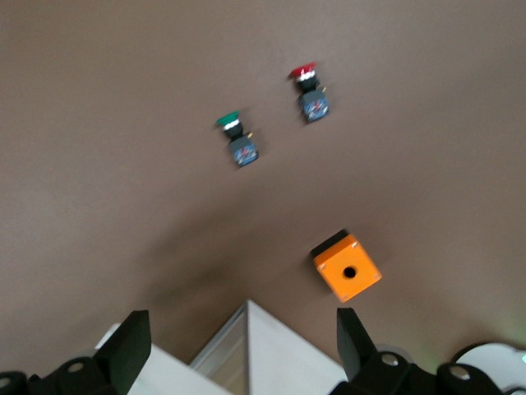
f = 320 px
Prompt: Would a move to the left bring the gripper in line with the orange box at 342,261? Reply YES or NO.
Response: NO

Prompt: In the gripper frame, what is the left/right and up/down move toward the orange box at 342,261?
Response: 13.3 centimeters right, then 7.3 centimeters down

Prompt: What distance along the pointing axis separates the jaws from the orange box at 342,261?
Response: 31.6 centimeters

